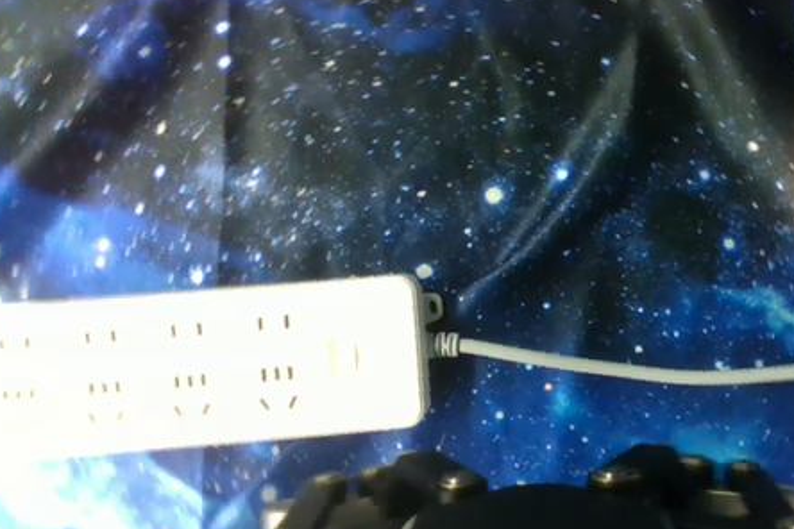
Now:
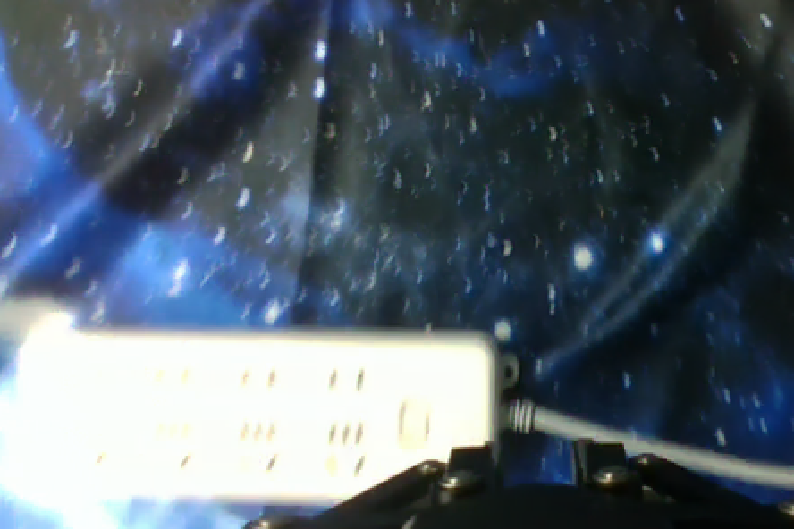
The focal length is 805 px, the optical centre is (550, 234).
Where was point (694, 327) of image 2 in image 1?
[603, 248]
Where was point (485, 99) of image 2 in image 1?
[385, 54]
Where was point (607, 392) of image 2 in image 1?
[528, 316]
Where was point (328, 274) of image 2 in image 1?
[248, 233]
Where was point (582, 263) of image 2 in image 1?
[493, 199]
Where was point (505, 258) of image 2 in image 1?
[420, 201]
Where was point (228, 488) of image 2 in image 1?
[162, 441]
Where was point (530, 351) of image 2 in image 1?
[451, 287]
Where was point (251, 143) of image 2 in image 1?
[162, 117]
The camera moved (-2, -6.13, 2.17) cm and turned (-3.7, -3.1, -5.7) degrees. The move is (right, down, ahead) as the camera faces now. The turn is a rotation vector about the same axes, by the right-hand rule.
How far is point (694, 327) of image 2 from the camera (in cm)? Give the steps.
In image 1: (603, 248)
Lens distortion: small
With the camera's turn undone = (603, 248) rotated by (3.7, 3.1, 5.7) degrees = (648, 203)
Shift in y = 203 − 327 = -124 px
Pixels from centre = 203 − 234 = -31 px
Depth = (focal length × move down − pixels from centre × move ahead) / shift = (805 × (-6.13) − (-31) × 2.17) / (-124) = (-4934.65 − (-67.27)) / (-124) = -4867.38 / (-124) = 39.3 cm
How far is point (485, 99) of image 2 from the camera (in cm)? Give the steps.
In image 1: (385, 54)
Lens distortion: small
With the camera's turn undone = (385, 54) rotated by (3.7, 3.1, 5.7) degrees = (449, -13)
Shift in y = -13 − 99 = -112 px
Pixels from centre = -13 − 234 = -247 px
Depth = (focal length × move down − pixels from centre × move ahead) / shift = (805 × (-6.13) − (-247) × 2.17) / (-112) = (-4934.65 − (-535.99)) / (-112) = -4398.66 / (-112) = 39.3 cm
